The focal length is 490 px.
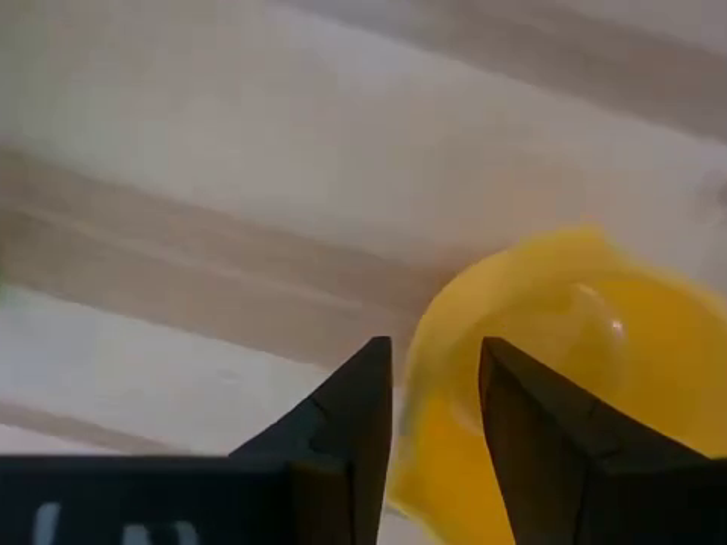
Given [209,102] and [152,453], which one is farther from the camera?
[152,453]

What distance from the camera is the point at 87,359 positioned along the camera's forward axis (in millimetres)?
144

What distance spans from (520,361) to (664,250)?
7.5 centimetres

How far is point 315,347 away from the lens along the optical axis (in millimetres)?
145

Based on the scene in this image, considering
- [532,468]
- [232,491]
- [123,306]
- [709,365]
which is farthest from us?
[123,306]

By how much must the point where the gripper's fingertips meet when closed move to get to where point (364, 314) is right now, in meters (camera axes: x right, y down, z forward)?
(-0.017, -0.007, 0.033)

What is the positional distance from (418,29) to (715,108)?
0.080 meters

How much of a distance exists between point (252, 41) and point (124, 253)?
0.065m

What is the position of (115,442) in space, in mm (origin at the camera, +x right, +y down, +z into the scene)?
(-74, 51, 151)

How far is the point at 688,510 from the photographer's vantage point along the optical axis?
41mm

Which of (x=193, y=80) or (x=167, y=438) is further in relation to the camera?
(x=167, y=438)

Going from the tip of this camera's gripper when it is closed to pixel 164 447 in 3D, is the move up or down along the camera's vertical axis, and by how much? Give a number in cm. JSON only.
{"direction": "down", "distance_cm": 3.4}

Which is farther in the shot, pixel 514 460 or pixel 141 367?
pixel 141 367

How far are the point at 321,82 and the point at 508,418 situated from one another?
8.9 cm

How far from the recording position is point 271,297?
14.1 cm

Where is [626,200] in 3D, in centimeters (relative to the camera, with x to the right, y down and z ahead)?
(7.1, -2.0, 13.0)

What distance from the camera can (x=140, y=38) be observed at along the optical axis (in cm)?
12.1

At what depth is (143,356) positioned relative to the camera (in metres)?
0.144

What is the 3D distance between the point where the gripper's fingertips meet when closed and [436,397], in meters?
0.027

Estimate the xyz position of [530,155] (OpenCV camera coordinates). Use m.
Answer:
(0.044, -0.031, 0.127)

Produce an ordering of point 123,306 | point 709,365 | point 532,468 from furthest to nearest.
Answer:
point 123,306 → point 709,365 → point 532,468

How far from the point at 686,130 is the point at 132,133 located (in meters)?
0.143

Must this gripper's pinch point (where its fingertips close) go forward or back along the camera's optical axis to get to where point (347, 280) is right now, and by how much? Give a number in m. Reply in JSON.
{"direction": "forward", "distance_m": 0.031}

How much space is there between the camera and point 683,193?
0.423ft

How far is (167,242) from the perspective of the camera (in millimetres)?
135

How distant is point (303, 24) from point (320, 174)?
0.036 metres

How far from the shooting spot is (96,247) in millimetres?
135
